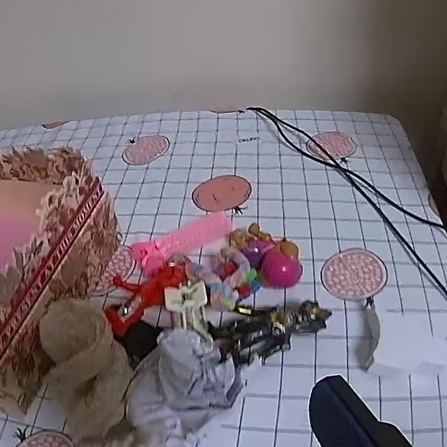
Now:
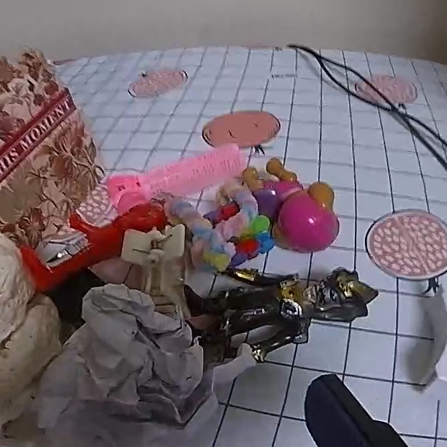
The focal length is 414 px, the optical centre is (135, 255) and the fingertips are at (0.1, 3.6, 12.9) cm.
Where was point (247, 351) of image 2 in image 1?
[257, 359]
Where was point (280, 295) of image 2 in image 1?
[270, 322]
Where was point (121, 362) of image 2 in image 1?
[191, 375]
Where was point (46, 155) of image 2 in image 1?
[89, 232]
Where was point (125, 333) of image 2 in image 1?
[189, 358]
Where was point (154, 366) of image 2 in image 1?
[208, 374]
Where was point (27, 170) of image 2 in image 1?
[78, 245]
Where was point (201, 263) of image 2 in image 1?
[217, 306]
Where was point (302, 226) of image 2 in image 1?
[279, 272]
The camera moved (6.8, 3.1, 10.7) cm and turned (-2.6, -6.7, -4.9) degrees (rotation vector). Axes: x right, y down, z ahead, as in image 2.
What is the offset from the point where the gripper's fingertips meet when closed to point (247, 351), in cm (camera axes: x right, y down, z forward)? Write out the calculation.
Match in image 1: (257, 359)
Lens distortion: small
With the camera's turn undone = (257, 359) rotated by (2.6, 6.7, 4.9) degrees = (301, 355)
Disparity in x = 301 - 247 = 54 px
Pixels from centre = 301 - 135 = 166 px
Depth = (focal length * move right - pixels from centre * move ahead) / disparity = (414 * 6.8 - 166 * 10.7) / 54 = (2815.2 - 1776.2) / 54 = 1039 / 54 = 19.2 cm
Right of the camera: about 5.5 cm
Down from the camera: about 4.7 cm
From the fingertips = (right, down, depth) - fingertips = (5.5, 4.7, 19.2) - (0.1, 3.6, 12.9) = (5.4, 1.1, 6.3) cm
Between the fingers? no
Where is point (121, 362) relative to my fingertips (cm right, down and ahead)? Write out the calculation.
Match in image 1: (191, 375)
Lens distortion: small
With the camera's turn undone = (191, 375) rotated by (2.6, 6.7, 4.9) degrees = (230, 364)
Disparity in x = 230 - 121 = 109 px
Pixels from centre = 230 - 135 = 95 px
Depth = (focal length * move right - pixels from centre * move ahead) / disparity = (414 * 6.8 - 95 * 10.7) / 109 = (2815.2 - 1016.5) / 109 = 1798.7 / 109 = 16.5 cm
Right of the camera = (x - centre x) * depth / focal length = (121 - 135) * 16.5 / 414 = -0.6 cm
Down from the camera = (y - centre y) * depth / focal length = (362 - 255) * 16.5 / 414 = 4.3 cm
From the fingertips = (right, down, depth) - fingertips = (-0.6, 4.3, 16.5) - (0.1, 3.6, 12.9) = (-0.7, 0.7, 3.6) cm
Between the fingers? no
